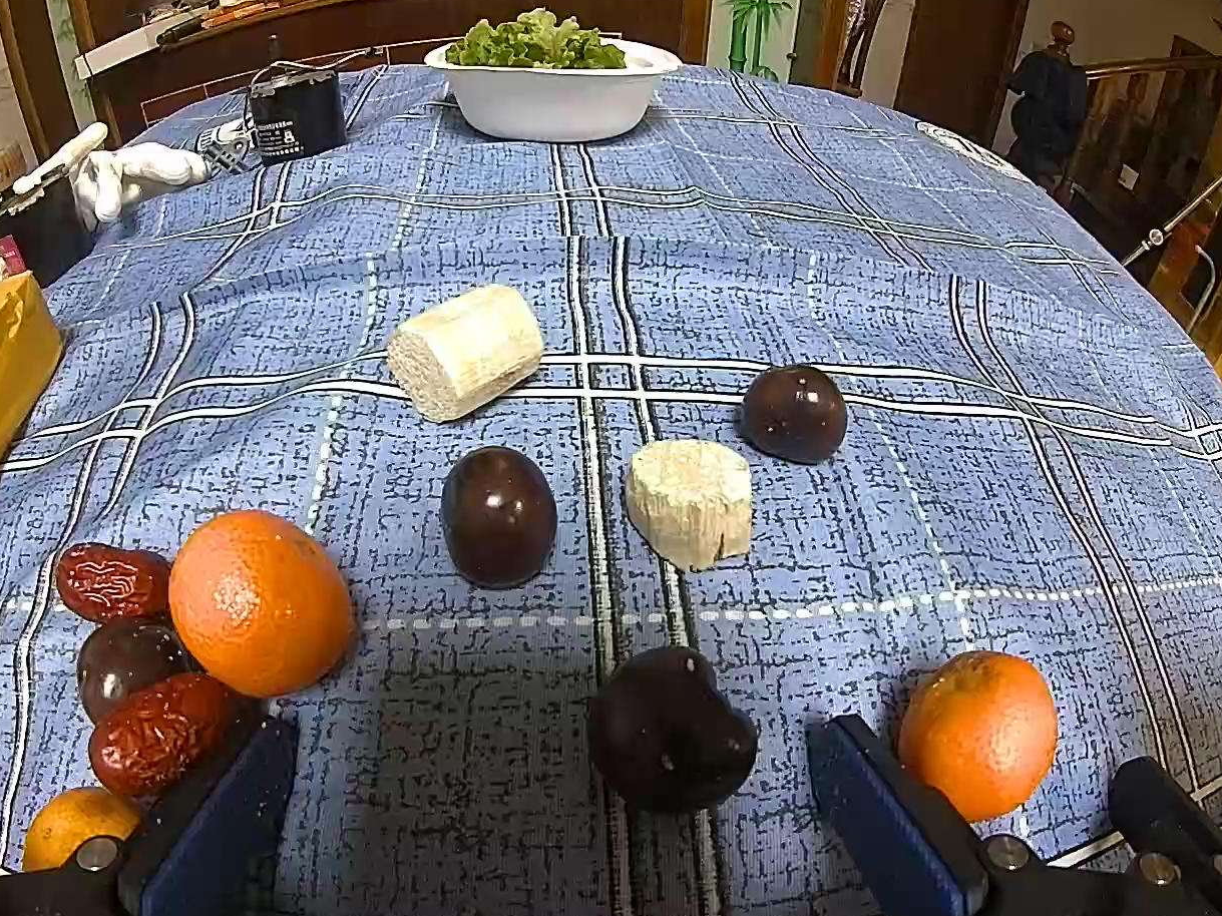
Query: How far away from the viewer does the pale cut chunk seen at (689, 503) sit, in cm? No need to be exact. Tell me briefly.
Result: The pale cut chunk seen at (689, 503) sits 12 cm from the camera.
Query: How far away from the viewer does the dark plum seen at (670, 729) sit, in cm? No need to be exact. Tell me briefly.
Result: The dark plum seen at (670, 729) sits 9 cm from the camera.
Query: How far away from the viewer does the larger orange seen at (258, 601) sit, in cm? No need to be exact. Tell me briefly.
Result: The larger orange seen at (258, 601) sits 9 cm from the camera.
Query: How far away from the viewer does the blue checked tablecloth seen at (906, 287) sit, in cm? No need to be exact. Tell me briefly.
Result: The blue checked tablecloth seen at (906, 287) sits 20 cm from the camera.
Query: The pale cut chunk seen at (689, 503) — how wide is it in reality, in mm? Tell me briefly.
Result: The real width of the pale cut chunk seen at (689, 503) is roughly 27 mm.
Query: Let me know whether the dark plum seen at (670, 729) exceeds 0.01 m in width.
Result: Yep
